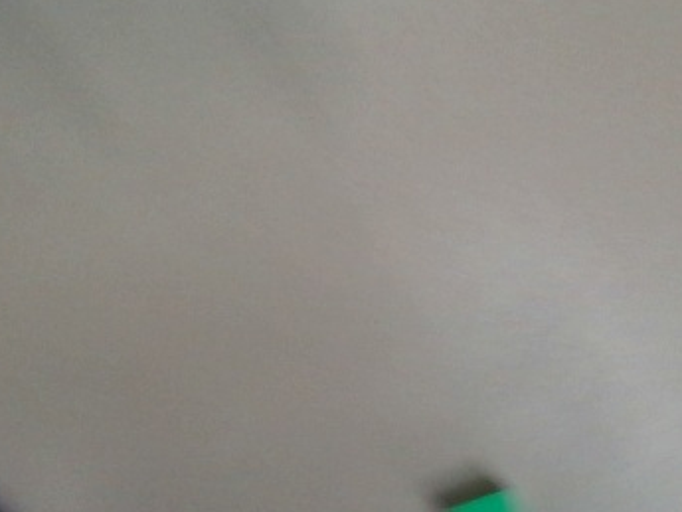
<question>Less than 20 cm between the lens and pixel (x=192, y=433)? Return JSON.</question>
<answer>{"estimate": false}</answer>
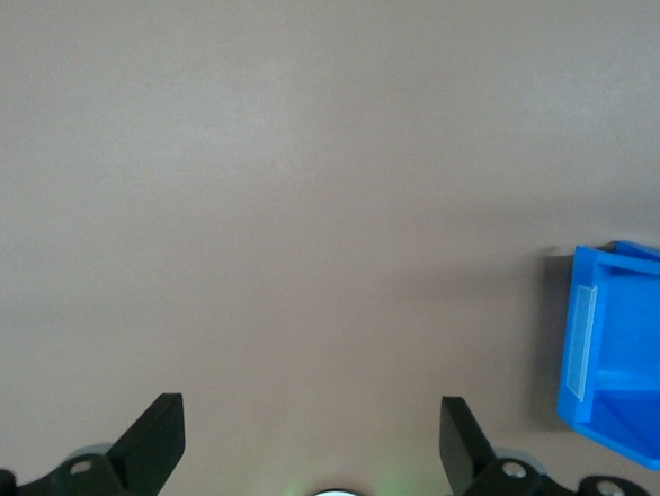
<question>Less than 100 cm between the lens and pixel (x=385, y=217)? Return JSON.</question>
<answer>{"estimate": true}</answer>
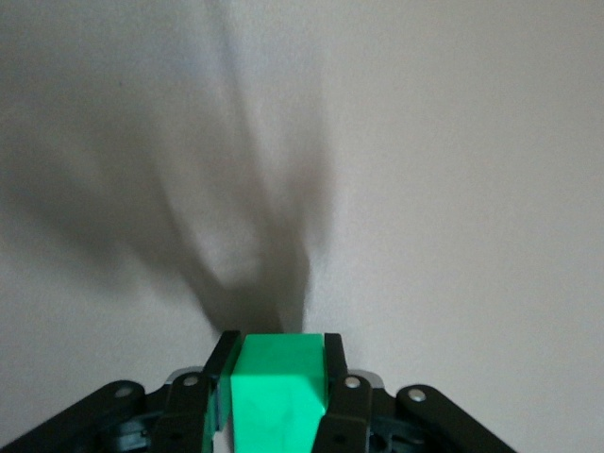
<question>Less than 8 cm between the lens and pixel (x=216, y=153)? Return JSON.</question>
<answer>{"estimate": false}</answer>
